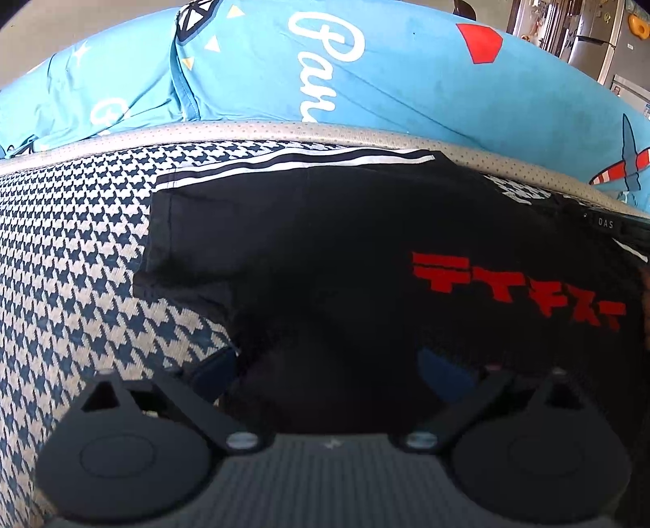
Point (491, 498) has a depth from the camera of 4 centimeters.
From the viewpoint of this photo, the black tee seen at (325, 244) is 20 centimeters away.
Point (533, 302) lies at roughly 18 centimeters from the camera.
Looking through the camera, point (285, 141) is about 29 centimeters away.
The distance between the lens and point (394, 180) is 24 centimeters.
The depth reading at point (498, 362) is 16 centimeters.
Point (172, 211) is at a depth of 21 centimeters.
